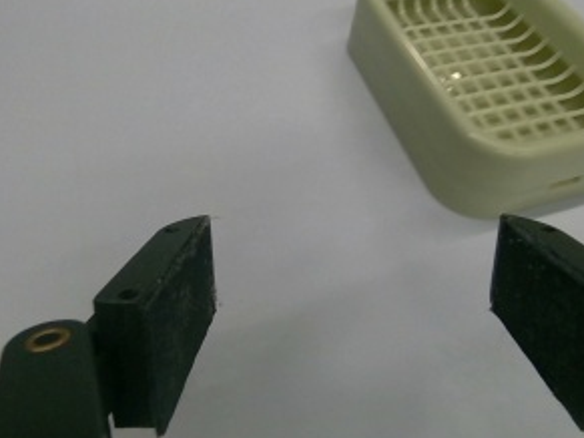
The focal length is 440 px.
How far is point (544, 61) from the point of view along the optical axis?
0.186 m

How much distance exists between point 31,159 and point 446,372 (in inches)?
6.64

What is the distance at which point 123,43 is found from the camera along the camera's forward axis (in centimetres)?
21.5

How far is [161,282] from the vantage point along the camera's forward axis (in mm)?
73

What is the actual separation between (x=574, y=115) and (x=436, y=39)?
0.067 metres

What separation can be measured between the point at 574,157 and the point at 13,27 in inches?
10.18

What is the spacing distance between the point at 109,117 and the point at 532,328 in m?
0.173

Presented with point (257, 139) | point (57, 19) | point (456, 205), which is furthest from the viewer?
point (57, 19)

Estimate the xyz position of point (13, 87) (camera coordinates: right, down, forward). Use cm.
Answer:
(-12.3, -5.8, 19.6)

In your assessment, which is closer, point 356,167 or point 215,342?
point 215,342

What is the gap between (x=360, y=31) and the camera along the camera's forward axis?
19.7cm

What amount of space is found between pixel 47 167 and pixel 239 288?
92 millimetres

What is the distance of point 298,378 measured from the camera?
12.7cm

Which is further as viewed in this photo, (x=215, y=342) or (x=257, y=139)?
(x=257, y=139)

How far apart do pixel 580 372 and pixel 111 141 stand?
172 millimetres

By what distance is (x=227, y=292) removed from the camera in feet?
0.467

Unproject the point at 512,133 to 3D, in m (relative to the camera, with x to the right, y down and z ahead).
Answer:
(0.084, -0.032, 0.161)

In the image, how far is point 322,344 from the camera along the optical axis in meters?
0.133

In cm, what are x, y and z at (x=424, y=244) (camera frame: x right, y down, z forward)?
(4.7, 0.9, 15.3)

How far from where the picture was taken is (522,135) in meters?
0.162

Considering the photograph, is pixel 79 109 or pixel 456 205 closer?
pixel 456 205

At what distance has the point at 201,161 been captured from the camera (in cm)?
17.3

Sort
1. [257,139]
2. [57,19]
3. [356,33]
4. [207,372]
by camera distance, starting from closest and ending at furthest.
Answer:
[207,372], [257,139], [356,33], [57,19]
